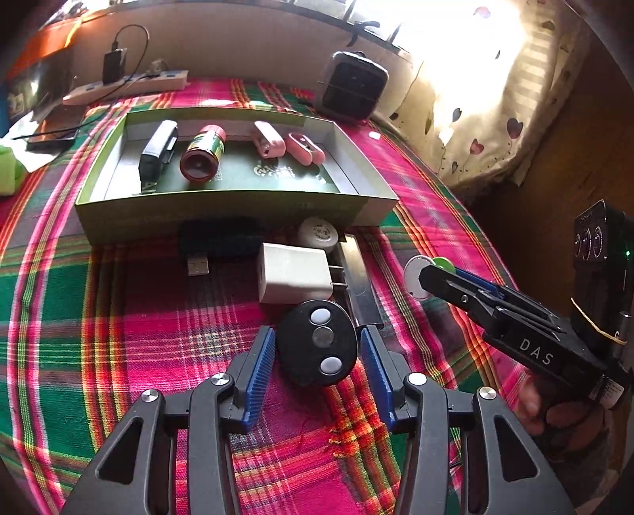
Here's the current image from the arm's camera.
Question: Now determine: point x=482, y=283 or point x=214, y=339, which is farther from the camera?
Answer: point x=482, y=283

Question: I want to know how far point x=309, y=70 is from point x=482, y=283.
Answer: approx. 591 mm

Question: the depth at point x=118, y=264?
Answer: approx. 113 mm

